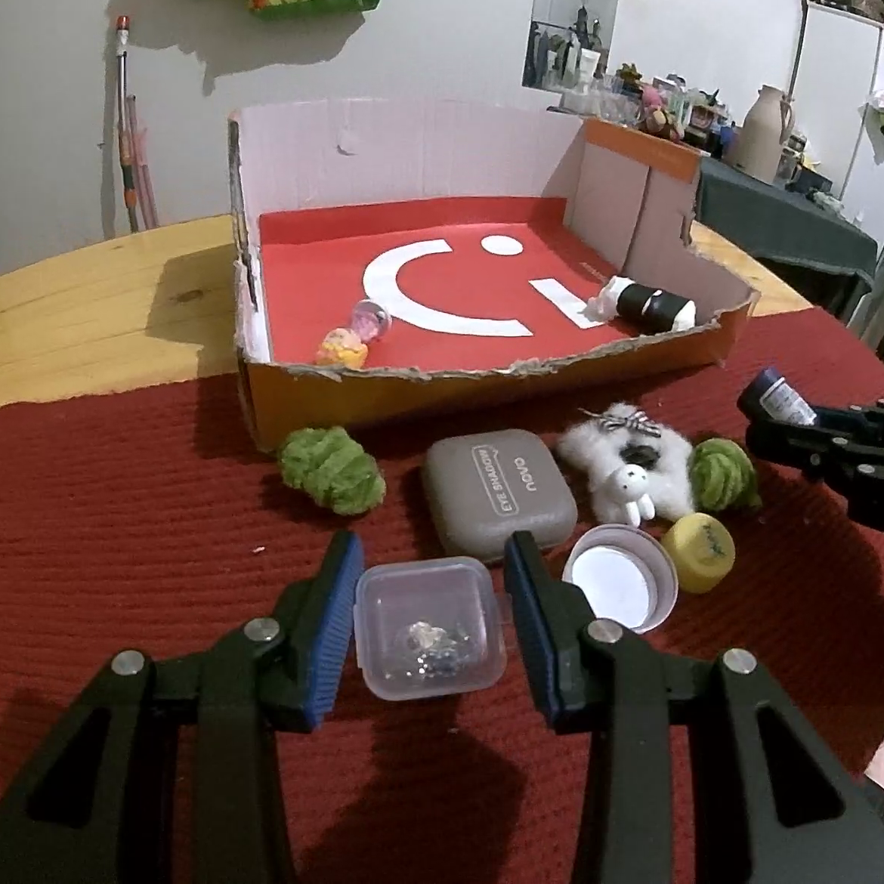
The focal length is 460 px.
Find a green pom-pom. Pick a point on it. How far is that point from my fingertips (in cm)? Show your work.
Where the fingertips would meet: at (431, 547), depth ≈ 13.1 cm
Green pom-pom: at (328, 466), depth ≈ 14.6 cm
Forward = object depth - fingertip depth = 14.6 - 13.1 = 1.5 cm
Right of the fingertips ≈ -3.3 cm
Down from the fingertips ≈ -2.2 cm
Distance = sqrt(forward^2 + right^2 + down^2) = sqrt(1.5^2 + (-3.3)^2 + (-2.2)^2) = 4.2 cm
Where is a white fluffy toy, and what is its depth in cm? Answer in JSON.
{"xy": [618, 438], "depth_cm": 18.0}
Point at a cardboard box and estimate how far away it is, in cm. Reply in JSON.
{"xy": [622, 190], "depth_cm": 30.5}
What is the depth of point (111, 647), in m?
0.11
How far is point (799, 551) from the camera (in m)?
0.16
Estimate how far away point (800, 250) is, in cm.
93.4
